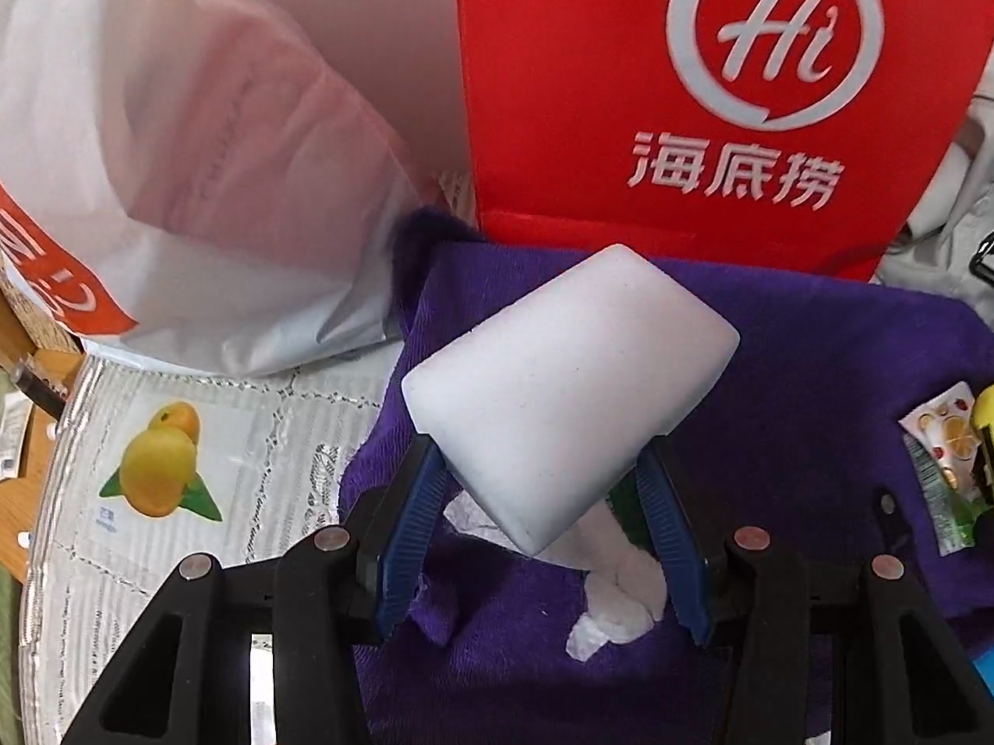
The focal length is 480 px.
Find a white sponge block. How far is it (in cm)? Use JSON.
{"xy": [541, 407], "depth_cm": 11.2}
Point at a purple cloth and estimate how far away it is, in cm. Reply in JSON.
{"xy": [797, 439], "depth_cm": 20.4}
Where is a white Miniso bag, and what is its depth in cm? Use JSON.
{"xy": [190, 189], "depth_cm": 10.9}
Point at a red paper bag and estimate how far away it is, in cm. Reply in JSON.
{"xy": [732, 6], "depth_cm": 12.4}
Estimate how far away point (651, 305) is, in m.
0.13
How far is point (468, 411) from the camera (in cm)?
11.0
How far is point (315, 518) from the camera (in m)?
0.18
